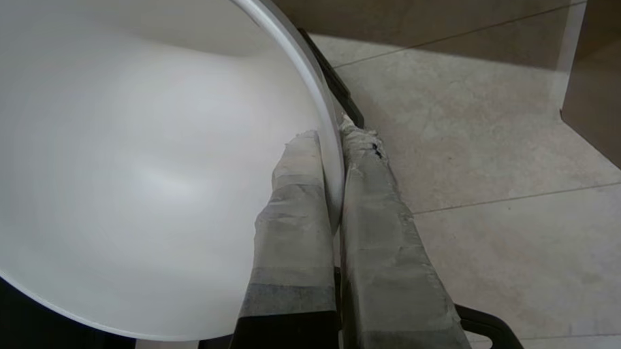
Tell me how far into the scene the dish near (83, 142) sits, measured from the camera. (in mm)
155

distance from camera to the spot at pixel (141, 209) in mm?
165

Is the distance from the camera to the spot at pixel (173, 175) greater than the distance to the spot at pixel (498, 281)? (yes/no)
no

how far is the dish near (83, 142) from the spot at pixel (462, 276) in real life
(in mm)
929

